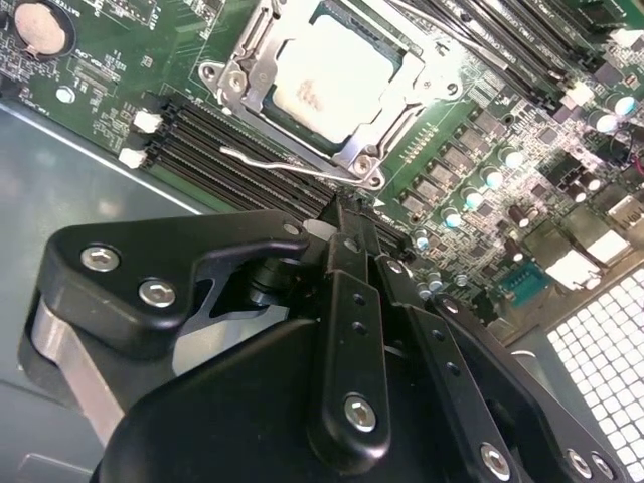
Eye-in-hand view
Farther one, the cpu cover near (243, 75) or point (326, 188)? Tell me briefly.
Point (326, 188) is the more distant one.

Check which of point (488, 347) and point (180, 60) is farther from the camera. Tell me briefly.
Point (180, 60).

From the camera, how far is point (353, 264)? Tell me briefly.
Roughly 11.3 cm from the viewpoint.

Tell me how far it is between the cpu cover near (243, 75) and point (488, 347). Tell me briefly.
roughly 14.3 cm

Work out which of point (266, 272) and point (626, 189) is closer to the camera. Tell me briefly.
Point (266, 272) sits closer.

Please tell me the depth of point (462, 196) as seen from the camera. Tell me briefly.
Depth: 20.6 cm.

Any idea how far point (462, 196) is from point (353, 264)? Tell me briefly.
Roughly 11.7 cm in a straight line.

